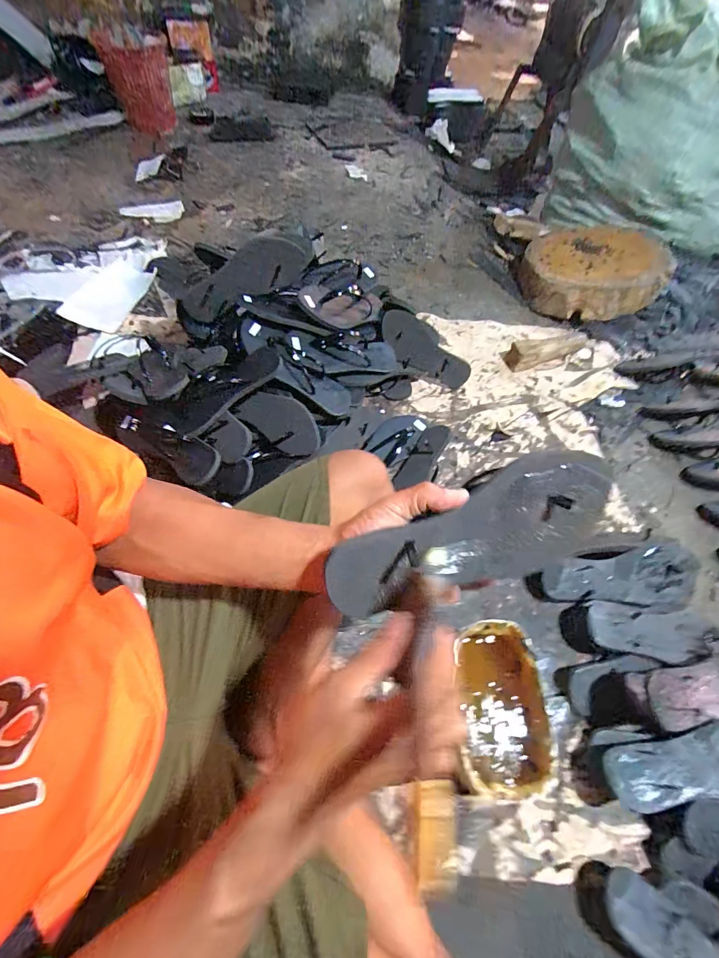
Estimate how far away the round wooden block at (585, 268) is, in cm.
110.1
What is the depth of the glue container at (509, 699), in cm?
53.9
